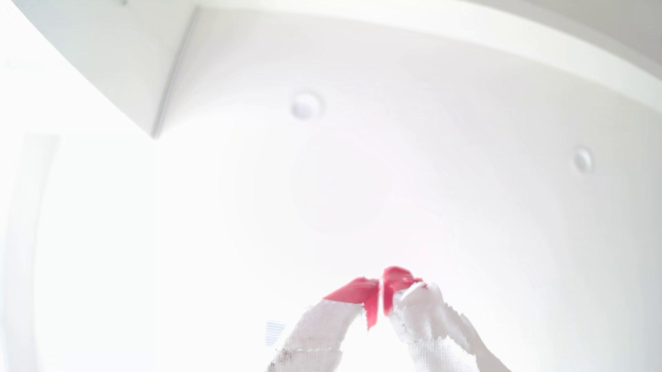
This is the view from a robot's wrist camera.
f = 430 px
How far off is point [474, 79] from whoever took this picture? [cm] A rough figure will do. That's 77 cm.
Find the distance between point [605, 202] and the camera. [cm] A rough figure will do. It's roughly 75 cm from the lens.
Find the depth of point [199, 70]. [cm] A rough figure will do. Close to 75 cm.
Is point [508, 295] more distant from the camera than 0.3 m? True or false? true
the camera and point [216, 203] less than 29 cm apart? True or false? false
